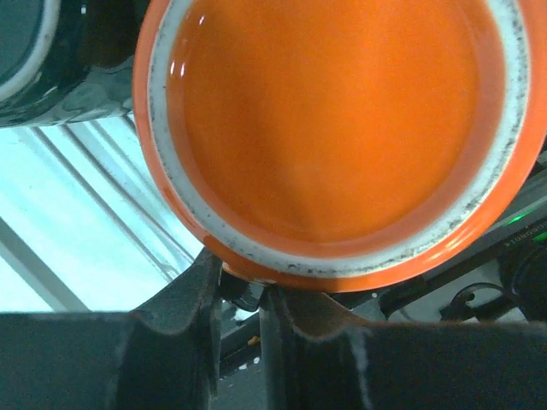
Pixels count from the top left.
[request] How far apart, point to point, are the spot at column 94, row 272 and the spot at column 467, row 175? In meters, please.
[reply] 0.258 meters
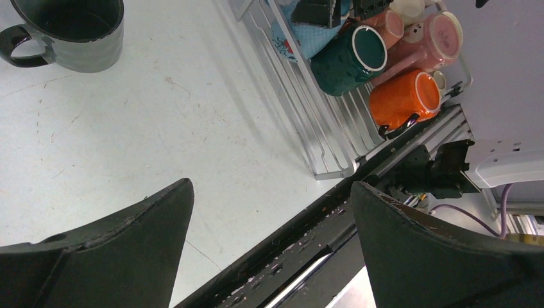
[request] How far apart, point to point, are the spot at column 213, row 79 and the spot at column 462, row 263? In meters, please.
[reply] 0.399 meters
